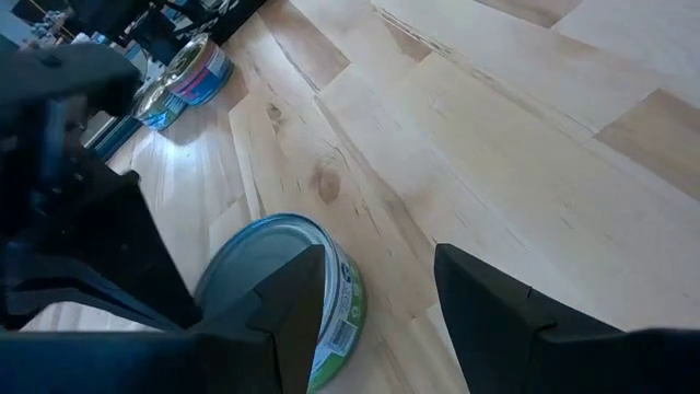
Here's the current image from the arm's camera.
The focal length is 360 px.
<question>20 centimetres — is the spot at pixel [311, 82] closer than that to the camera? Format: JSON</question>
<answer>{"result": false}</answer>
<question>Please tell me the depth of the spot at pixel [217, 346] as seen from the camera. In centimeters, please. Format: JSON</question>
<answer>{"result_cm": 3.8}</answer>
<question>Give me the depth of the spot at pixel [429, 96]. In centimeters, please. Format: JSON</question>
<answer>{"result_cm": 22.3}</answer>
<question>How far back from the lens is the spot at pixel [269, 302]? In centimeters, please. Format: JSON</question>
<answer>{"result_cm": 6.8}</answer>
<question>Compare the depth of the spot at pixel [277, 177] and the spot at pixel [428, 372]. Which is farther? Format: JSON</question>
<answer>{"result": "spot at pixel [277, 177]"}</answer>
